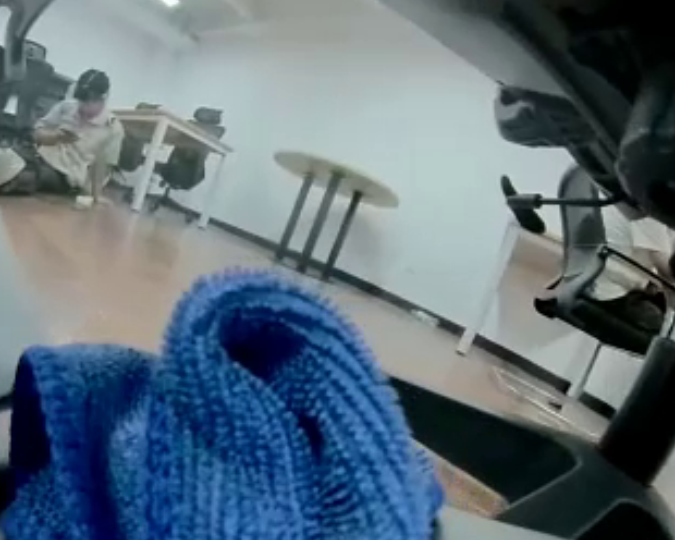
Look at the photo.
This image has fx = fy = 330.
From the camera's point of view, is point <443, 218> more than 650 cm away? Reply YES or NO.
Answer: NO.
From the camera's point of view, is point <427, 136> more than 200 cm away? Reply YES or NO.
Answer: YES.
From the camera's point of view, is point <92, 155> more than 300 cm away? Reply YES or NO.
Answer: NO.
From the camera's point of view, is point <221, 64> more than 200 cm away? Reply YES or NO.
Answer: YES.
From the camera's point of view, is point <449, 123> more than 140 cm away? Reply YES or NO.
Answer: YES.
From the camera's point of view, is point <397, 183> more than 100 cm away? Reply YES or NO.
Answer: YES.
